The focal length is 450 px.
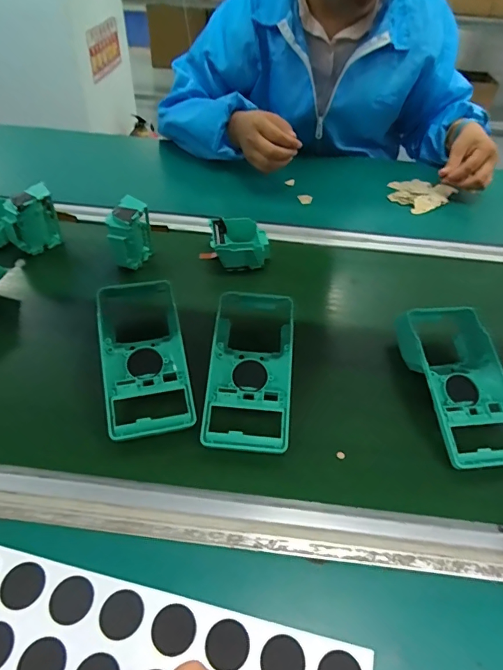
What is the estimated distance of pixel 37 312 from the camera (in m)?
0.51

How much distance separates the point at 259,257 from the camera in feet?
1.98

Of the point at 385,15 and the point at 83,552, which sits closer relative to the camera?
the point at 83,552

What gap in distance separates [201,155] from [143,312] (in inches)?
16.30

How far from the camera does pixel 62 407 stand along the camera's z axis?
1.842 feet

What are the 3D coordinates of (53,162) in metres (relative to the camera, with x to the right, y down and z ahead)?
(-0.469, -0.410, 1.064)

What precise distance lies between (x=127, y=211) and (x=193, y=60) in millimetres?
432

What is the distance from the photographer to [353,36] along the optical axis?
0.80 metres

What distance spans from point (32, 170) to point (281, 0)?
24.85 inches

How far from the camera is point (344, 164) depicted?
881mm

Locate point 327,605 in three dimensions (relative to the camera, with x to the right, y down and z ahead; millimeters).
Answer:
(55, 193, 320)

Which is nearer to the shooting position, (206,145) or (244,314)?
(244,314)

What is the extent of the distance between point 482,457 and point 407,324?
148 mm

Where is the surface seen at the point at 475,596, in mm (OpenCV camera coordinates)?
(165, 193, 331)

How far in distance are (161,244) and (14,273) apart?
189mm

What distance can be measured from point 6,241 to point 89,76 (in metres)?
1.04

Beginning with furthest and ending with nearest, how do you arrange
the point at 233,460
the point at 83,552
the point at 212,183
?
the point at 212,183 → the point at 233,460 → the point at 83,552

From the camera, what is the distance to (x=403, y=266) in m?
0.68

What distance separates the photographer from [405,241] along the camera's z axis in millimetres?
703

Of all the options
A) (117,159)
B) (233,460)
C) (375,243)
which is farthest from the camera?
(117,159)

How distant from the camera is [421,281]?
0.69 meters

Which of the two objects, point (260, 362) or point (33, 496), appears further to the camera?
point (260, 362)

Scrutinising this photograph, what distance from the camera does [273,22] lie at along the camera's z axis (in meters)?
0.77
